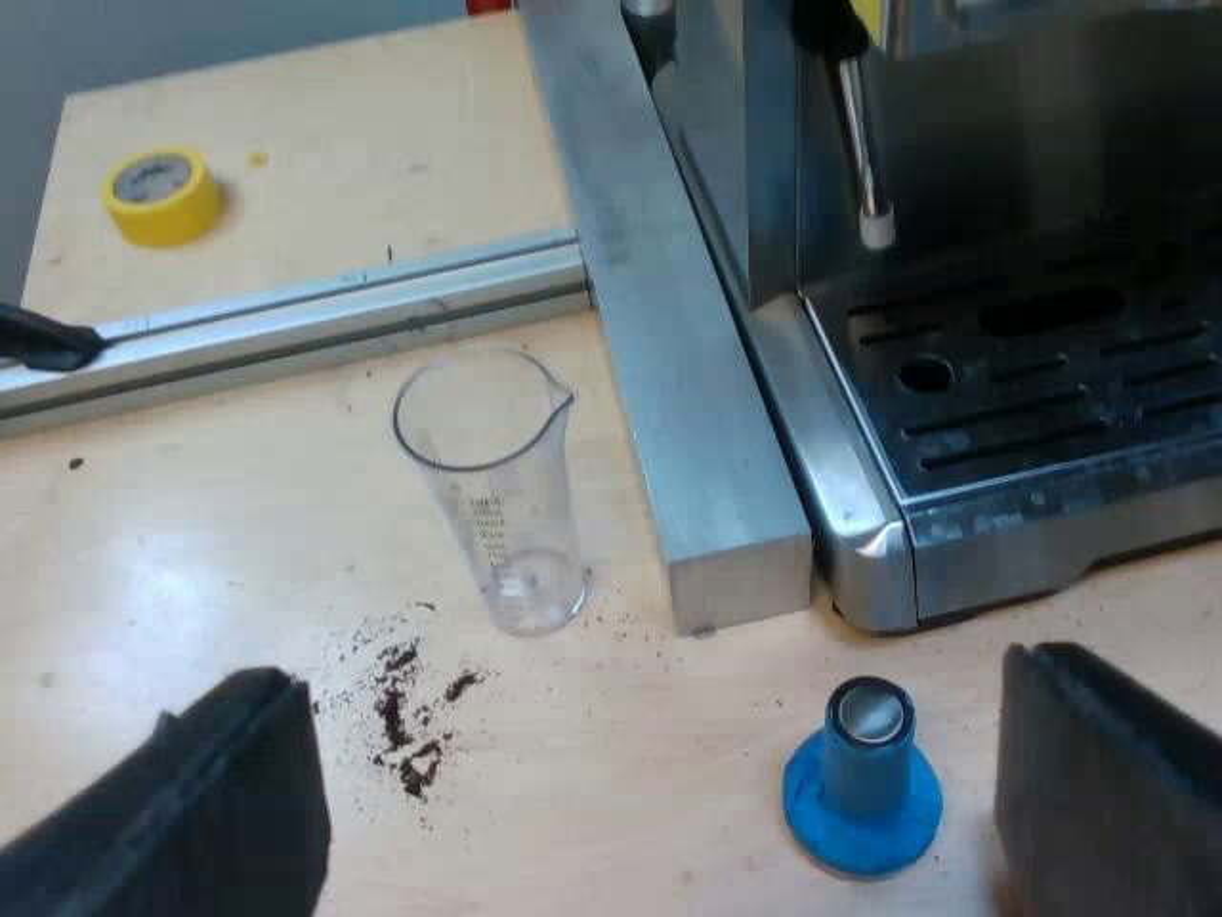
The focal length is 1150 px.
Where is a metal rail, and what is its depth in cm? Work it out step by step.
Position in the image: (669, 384)
Edge pixels: (602, 320), (722, 289)
Span in pixels = √((722 − 602)² + (320 − 289)²) = 124 px
True span ≈ 5.0 cm
Depth = focal length × true span ÷ span in pixels = 1150 × 5.0 ÷ 124 = 46.4 cm
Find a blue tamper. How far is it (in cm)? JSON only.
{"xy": [862, 782], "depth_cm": 33.7}
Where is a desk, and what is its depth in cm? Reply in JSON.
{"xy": [231, 553], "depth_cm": 47.2}
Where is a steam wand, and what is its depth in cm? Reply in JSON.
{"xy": [862, 155], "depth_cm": 40.7}
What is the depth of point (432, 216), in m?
0.592
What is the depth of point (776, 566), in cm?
40.2
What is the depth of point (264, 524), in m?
0.480
